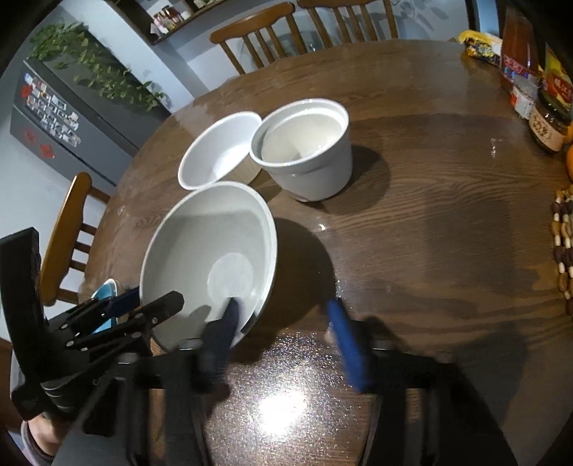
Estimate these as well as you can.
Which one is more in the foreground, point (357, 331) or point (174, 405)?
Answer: point (174, 405)
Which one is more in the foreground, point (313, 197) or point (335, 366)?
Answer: point (335, 366)
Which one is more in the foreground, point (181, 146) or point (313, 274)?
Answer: point (313, 274)
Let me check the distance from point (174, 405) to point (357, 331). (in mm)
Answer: 77 millimeters
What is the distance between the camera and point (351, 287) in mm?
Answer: 157 millimeters
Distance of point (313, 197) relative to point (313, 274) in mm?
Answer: 66 millimeters
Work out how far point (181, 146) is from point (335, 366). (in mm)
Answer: 443 millimeters
